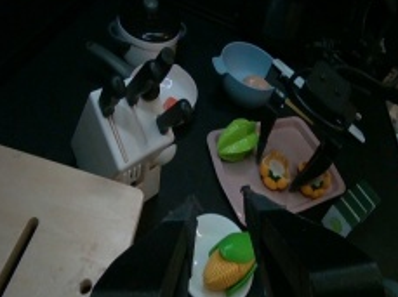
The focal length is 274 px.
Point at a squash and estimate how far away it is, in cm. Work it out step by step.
Location: (275, 179)
Endpoints: (259, 170), (289, 170)
Size in the image = 289 − 259 = 30 px
Physical size ≈ 4.5 cm
Depth = focal length × physical size / size in the image = 274 × 4.5 / 30 = 41.1 cm
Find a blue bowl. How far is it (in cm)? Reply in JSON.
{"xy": [249, 66], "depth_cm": 54.7}
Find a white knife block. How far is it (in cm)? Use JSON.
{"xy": [129, 113], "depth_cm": 26.6}
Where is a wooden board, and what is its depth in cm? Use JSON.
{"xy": [38, 226], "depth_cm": 20.3}
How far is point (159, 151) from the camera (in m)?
0.28
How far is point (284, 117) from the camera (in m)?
0.53
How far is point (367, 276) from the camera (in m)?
0.07
